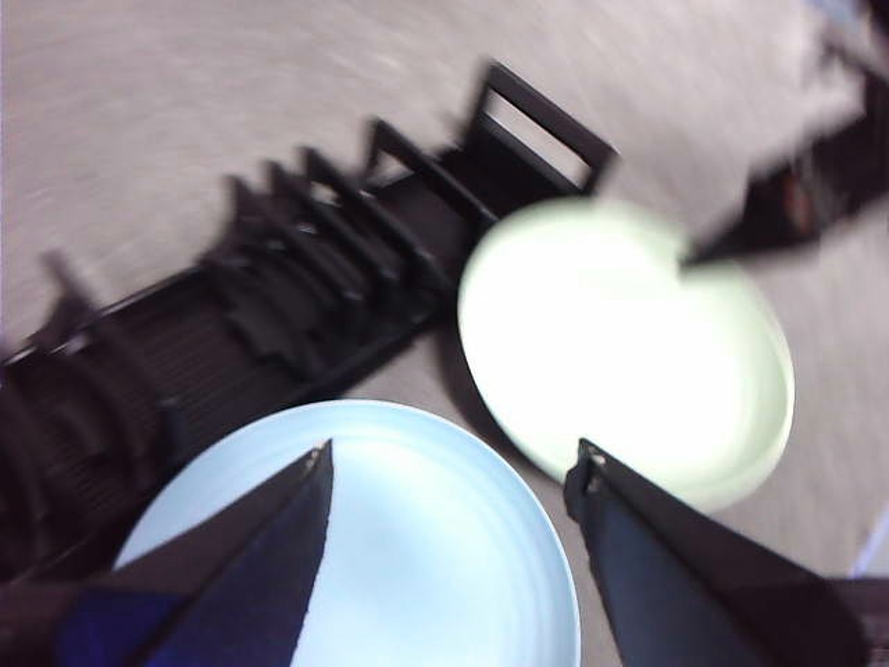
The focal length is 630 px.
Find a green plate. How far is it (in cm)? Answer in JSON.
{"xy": [627, 349], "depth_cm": 40.6}
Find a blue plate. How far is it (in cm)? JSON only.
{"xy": [402, 542], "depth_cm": 32.0}
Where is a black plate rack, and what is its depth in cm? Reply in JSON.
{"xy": [278, 320], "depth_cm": 36.1}
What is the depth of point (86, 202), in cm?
41.4
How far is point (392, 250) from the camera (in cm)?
34.0
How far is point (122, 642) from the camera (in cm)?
6.3
